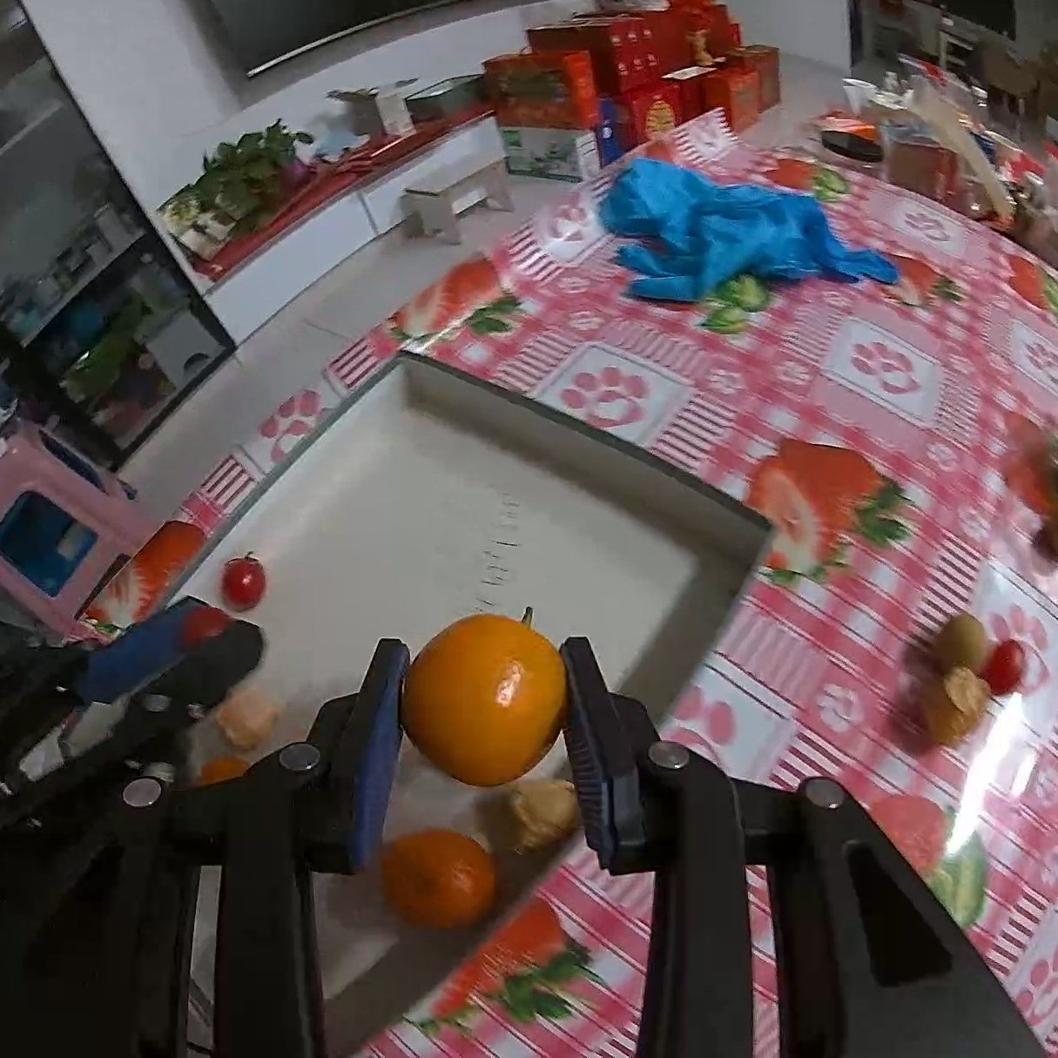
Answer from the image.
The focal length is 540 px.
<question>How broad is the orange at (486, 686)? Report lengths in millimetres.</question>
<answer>34</answer>
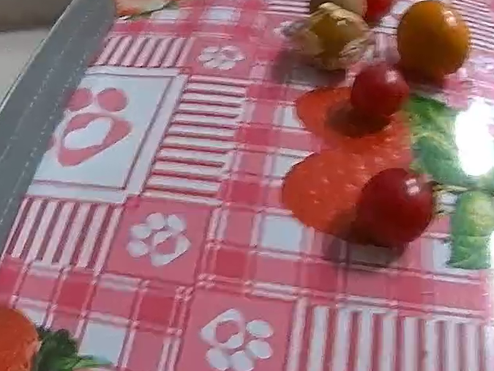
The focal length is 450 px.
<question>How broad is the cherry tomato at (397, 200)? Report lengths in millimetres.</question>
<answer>22</answer>
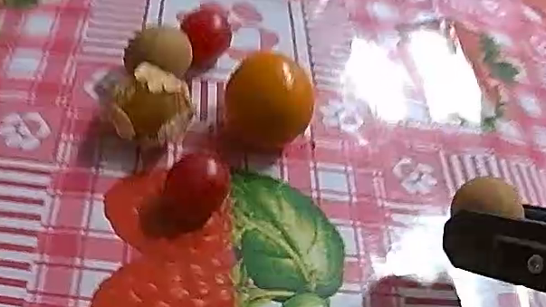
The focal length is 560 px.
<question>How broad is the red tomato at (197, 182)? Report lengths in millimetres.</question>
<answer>21</answer>
